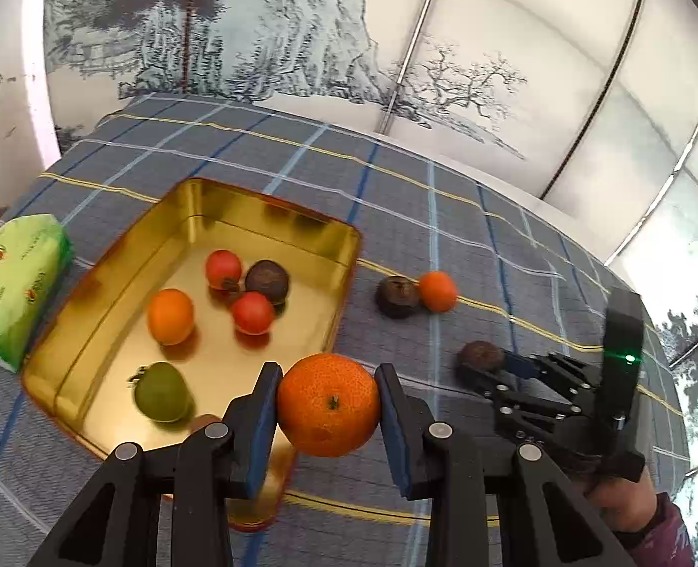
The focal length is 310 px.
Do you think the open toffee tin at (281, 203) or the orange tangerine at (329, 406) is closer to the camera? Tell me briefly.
the orange tangerine

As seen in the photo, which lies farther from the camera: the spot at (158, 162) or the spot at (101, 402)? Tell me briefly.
The more distant is the spot at (158, 162).

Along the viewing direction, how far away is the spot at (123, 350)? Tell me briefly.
0.183 metres, roughly.

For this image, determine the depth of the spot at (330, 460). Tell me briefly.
Approximately 0.183 metres.

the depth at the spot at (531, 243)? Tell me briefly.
0.465 metres.

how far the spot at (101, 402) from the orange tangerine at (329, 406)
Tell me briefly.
It comes to 0.182 metres.

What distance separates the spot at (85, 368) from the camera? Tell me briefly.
Somewhere near 0.161 metres.

